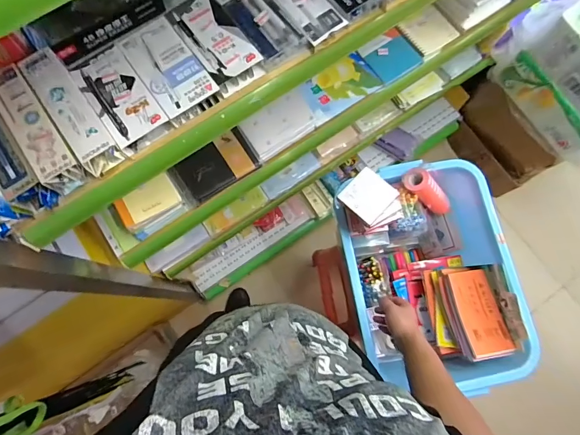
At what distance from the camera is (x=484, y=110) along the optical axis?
134.9cm

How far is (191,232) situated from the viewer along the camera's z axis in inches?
39.56

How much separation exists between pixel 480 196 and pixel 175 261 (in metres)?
0.784

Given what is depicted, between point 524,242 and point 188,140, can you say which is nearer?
point 188,140

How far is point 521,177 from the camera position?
4.520ft

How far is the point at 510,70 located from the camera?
1.131 m

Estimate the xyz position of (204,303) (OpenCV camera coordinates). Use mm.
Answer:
(-341, 344, 1485)

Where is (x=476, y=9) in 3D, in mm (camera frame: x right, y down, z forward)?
(412, -460, 821)

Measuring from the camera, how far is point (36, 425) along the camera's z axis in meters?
0.535

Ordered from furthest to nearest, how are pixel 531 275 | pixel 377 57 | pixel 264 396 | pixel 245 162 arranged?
pixel 531 275
pixel 377 57
pixel 245 162
pixel 264 396

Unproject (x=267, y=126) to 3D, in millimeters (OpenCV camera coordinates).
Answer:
(-47, -191, 778)

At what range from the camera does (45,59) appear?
0.482 metres

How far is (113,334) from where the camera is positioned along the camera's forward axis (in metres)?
1.200

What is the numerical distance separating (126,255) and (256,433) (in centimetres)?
58.8

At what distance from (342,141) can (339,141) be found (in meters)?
0.011

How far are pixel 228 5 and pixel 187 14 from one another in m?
0.058

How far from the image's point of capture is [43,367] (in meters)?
0.972

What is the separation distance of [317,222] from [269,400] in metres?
1.129

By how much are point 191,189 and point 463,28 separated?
70.7cm

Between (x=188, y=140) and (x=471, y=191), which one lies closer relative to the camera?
(x=188, y=140)

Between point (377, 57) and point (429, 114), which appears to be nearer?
point (377, 57)

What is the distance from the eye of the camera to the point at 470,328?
0.788m

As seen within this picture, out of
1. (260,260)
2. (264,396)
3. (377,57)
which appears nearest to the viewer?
(264,396)
